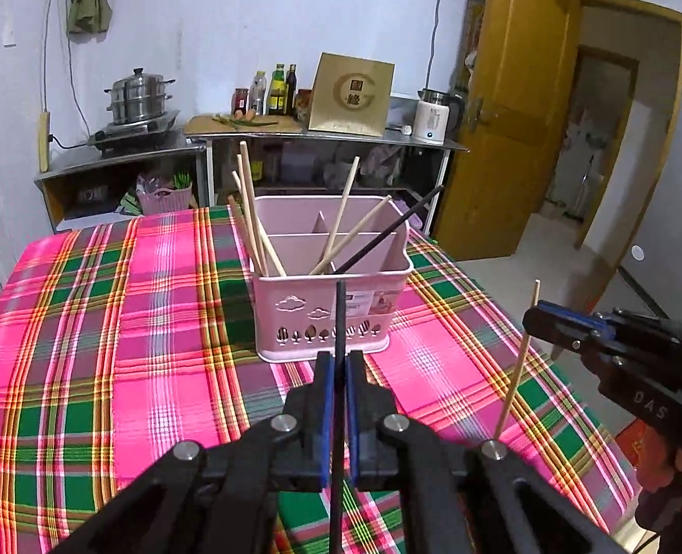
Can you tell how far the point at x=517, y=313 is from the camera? 1531 mm
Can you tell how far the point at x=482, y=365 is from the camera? 339 mm
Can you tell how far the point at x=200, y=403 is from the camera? 259 mm
